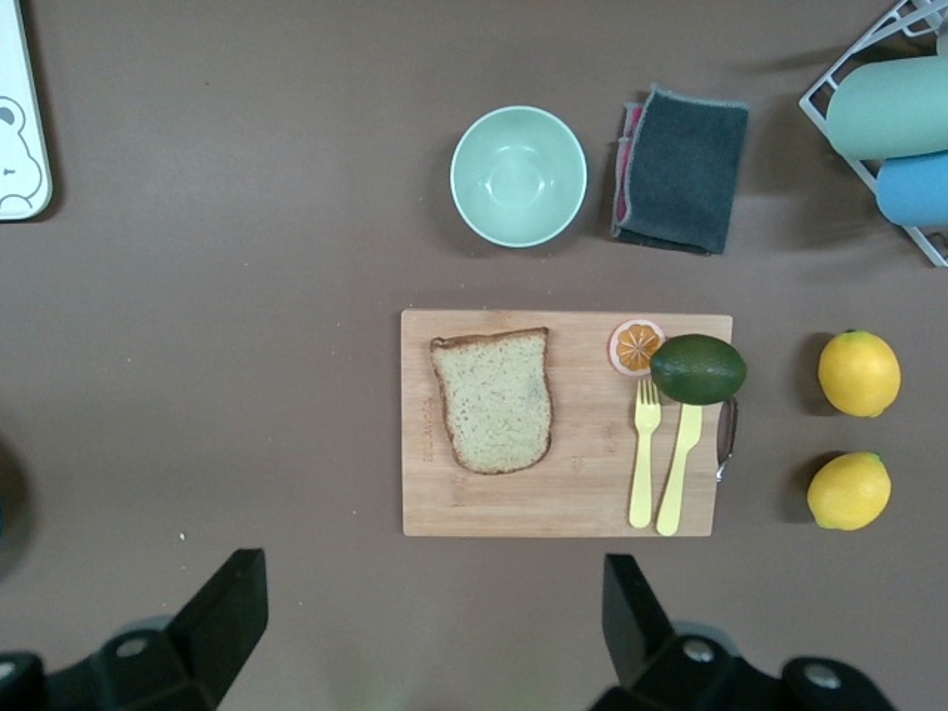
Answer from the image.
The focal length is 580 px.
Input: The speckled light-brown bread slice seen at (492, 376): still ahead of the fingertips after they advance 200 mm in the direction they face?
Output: yes
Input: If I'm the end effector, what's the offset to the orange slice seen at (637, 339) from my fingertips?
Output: 173 mm to the right / 31 mm up / 408 mm forward
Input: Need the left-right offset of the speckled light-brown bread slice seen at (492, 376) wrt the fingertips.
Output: 29 mm to the right
